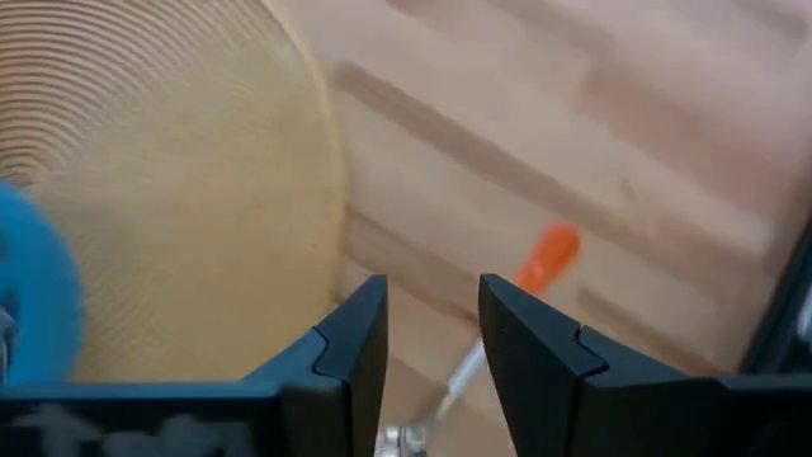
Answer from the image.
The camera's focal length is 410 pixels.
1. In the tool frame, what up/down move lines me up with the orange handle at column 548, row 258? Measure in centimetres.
down: 4.0
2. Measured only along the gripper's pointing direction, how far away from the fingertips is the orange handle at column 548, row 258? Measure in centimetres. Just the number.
11.0
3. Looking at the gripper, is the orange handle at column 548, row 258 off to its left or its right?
right
